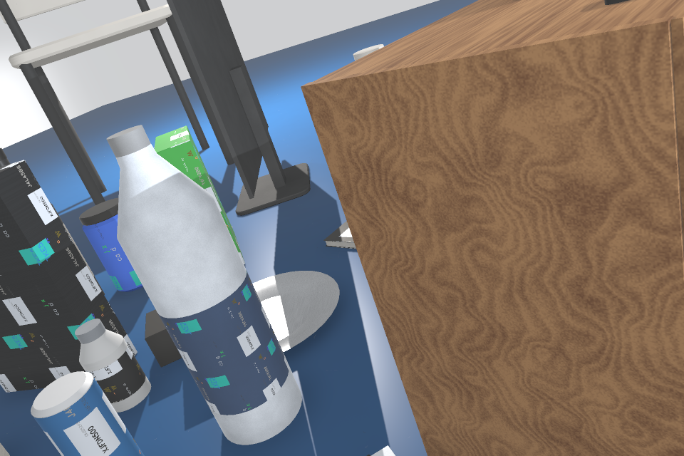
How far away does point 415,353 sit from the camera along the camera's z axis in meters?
0.369

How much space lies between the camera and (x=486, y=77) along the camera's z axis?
9.06 inches

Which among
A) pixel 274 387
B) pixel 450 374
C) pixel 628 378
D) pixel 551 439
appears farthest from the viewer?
pixel 274 387

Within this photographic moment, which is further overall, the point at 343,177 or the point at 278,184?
the point at 278,184

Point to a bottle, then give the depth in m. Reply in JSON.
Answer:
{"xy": [112, 365], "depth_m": 0.613}

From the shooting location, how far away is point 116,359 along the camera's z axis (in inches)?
24.24

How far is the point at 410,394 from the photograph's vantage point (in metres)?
0.399

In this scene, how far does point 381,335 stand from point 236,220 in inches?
23.41

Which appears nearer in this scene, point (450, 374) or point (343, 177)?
point (343, 177)

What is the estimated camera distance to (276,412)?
51.4cm

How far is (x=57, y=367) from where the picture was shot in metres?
0.714

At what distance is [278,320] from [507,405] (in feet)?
1.359

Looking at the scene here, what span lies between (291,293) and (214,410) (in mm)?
261

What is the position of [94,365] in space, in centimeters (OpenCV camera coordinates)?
(-28.2, 15.7, 60.6)

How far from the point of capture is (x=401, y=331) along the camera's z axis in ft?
1.200

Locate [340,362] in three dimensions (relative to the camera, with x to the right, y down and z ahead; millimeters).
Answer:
(-1, 149, 588)

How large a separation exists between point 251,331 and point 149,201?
0.487 feet

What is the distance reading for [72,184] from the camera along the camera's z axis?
214.0cm
